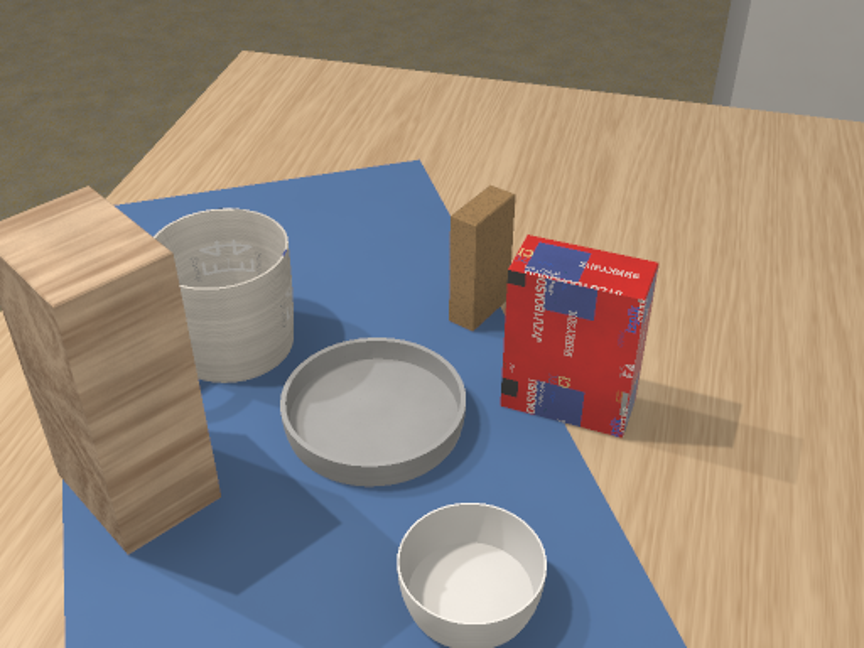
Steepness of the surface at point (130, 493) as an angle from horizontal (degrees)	90°
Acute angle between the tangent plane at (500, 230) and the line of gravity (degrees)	0°
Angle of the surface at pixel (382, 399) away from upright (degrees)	90°
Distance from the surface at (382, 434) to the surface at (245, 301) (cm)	10.8 centimetres
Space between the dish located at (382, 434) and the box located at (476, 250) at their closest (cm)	4.6 centimetres
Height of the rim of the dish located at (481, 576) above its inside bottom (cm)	2.5 centimetres
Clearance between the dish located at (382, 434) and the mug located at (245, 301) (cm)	2.4 centimetres
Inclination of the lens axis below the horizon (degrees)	40°
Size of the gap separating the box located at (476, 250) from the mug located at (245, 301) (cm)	9.7 centimetres
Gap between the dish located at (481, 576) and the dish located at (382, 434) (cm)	4.4 centimetres
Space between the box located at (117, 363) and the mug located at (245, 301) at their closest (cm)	1.5 centimetres
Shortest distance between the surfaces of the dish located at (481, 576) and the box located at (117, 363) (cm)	11.0 centimetres
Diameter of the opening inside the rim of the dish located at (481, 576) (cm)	6.8 centimetres
